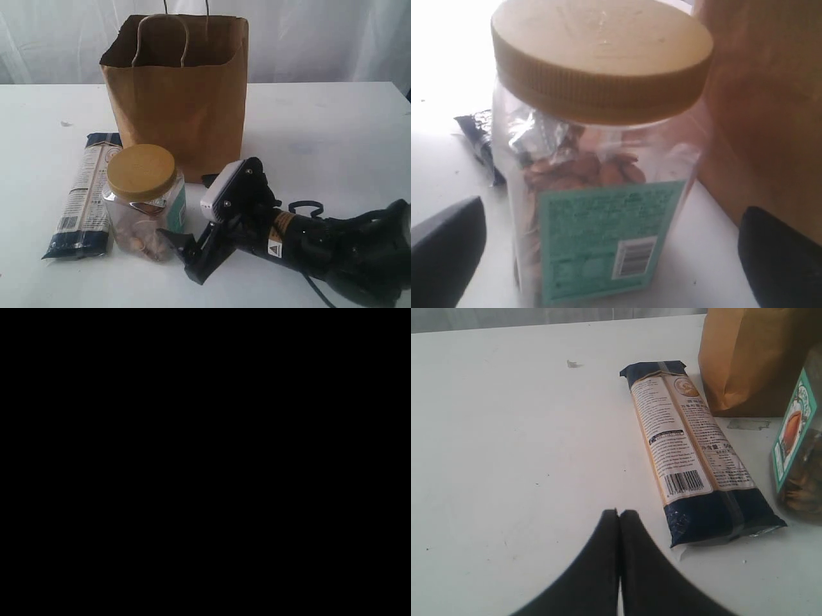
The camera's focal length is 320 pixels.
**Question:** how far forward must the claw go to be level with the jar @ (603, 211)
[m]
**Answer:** 0.012 m

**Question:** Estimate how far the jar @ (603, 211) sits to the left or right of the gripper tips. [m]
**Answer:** Left: 0.004 m

